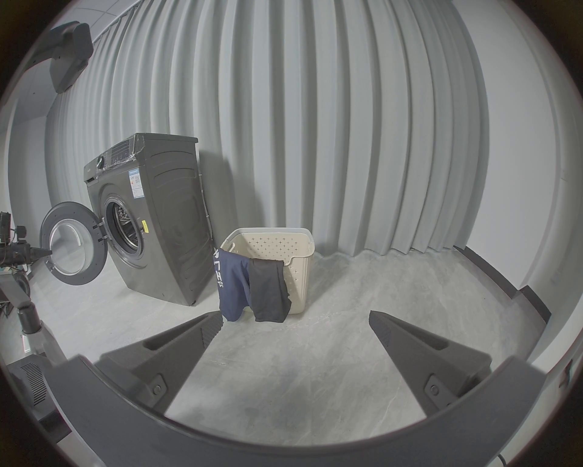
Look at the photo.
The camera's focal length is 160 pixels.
Query: Could you tell me whether the dark garment near (x=270, y=300) would fit into a gap 30 centimeters wide?
A) Yes B) No
Result: A) Yes
Query: What distance is the grey washing machine from the camera at?
A) 94.3 centimeters B) 58.2 centimeters C) 35.9 centimeters
Result: B) 58.2 centimeters
Query: Let me check the distance from the grey washing machine near (x=168, y=236) to the blue garment near (x=231, y=266).
A) 33.9 centimeters B) 60.4 centimeters
Result: A) 33.9 centimeters
